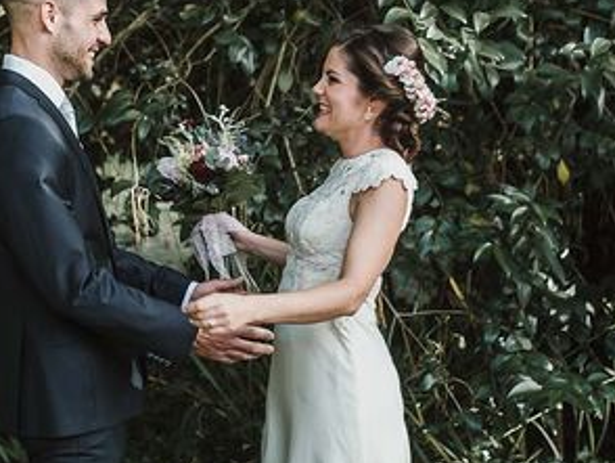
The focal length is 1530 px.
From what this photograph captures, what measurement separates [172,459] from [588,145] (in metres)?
1.97

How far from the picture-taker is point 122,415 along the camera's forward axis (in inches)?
130

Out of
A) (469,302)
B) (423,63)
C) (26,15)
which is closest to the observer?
(26,15)

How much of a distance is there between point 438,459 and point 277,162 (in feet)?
3.85

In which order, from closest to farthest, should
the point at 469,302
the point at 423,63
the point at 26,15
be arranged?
the point at 26,15
the point at 423,63
the point at 469,302

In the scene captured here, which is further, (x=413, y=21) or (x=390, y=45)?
(x=413, y=21)

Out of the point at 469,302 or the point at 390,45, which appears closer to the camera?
the point at 390,45

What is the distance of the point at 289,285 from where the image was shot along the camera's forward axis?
3.54m

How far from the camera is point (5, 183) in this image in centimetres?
306

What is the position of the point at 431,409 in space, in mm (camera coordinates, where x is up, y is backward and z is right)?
(-590, -5086, 413)

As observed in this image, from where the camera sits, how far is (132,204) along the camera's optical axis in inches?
185

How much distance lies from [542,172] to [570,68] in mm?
387

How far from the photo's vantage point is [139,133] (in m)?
4.56

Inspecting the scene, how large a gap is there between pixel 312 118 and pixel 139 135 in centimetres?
54

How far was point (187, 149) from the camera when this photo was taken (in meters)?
3.62

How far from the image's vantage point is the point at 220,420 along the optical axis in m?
5.39

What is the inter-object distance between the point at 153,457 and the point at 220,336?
246cm

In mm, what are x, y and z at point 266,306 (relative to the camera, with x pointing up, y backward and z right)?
(-160, -3242, -87)

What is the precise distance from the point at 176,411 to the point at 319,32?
1610mm

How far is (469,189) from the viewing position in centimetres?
474

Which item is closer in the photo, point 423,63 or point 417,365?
point 423,63

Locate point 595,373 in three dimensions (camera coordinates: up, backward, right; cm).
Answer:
(-43, -464, 87)

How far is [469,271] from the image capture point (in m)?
4.87
